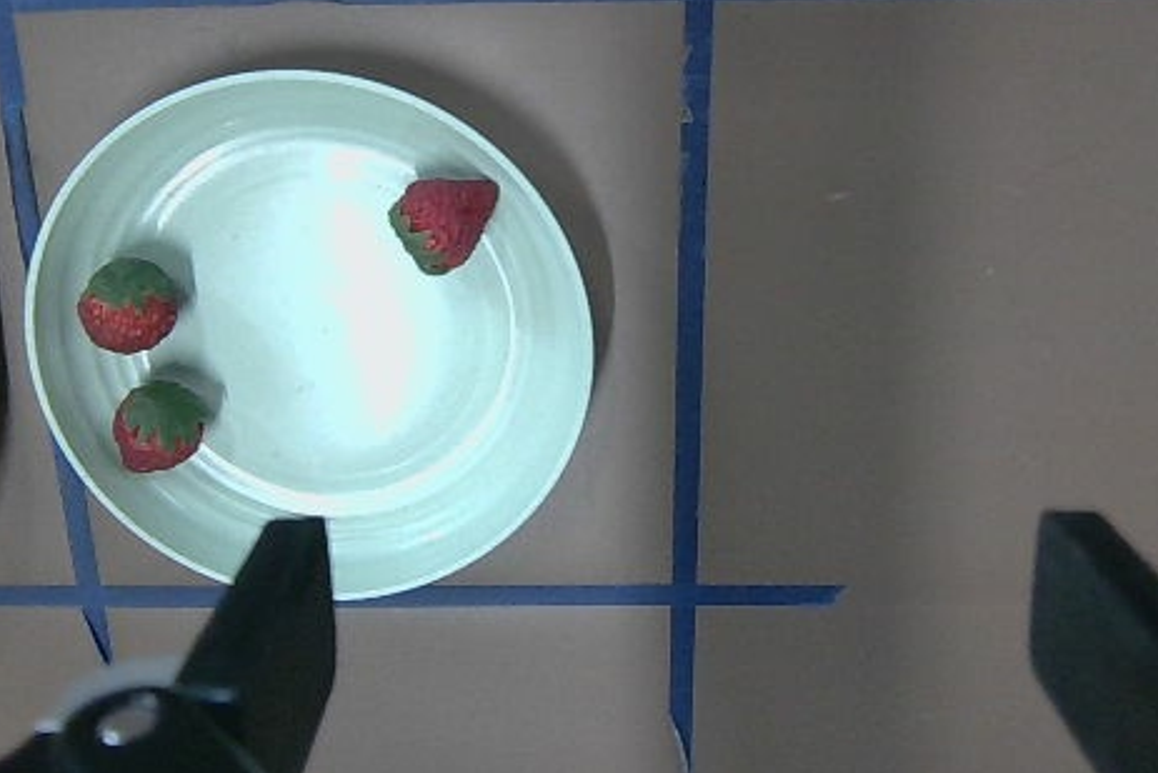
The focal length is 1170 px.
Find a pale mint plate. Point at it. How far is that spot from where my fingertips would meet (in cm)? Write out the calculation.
Where the fingertips would meet: pixel (678, 546), depth ≈ 15.9 cm
Pale mint plate: pixel (401, 404), depth ≈ 43.2 cm
Ahead = object depth - fingertip depth = 43.2 - 15.9 = 27.3 cm
Right of the fingertips ≈ -8.3 cm
Down from the fingertips ≈ 1.4 cm
Distance = √(ahead² + right² + down²) = √(27.3² + (-8.3)² + 1.4²) = 28.6 cm
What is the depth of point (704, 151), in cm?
40.7
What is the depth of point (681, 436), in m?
0.442
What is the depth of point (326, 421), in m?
0.435
